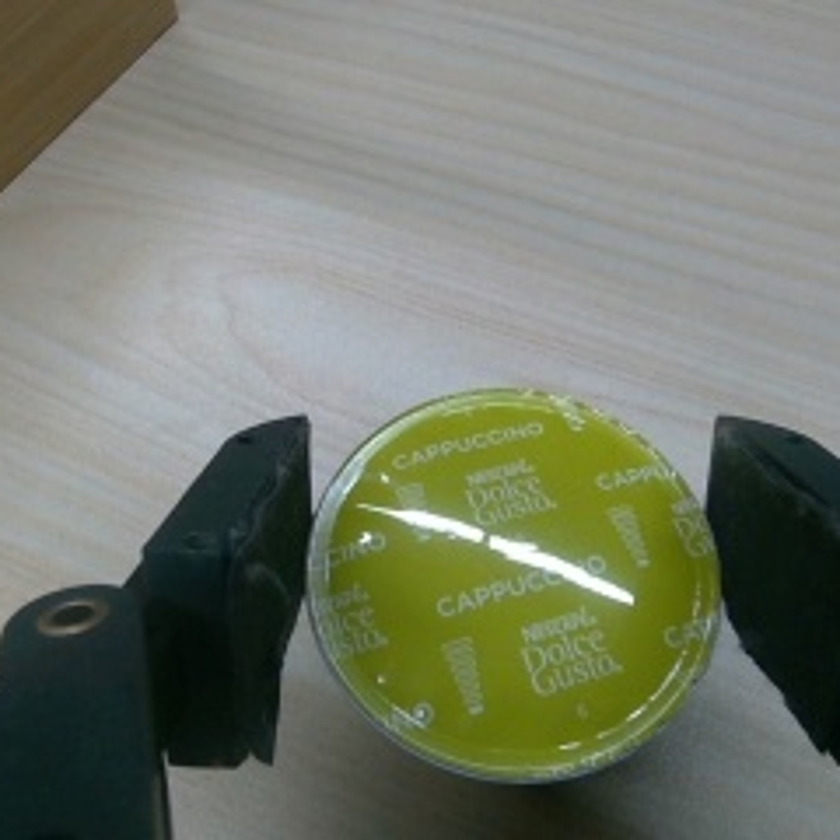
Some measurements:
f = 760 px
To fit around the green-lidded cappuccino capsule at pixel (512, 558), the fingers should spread 4 centimetres.
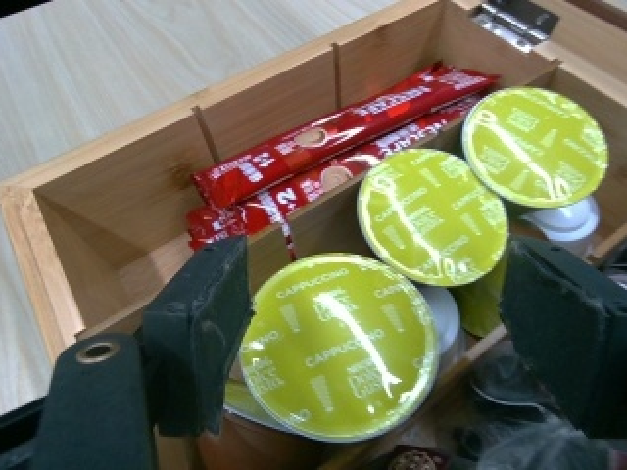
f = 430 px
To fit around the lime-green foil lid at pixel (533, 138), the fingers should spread 5 centimetres.
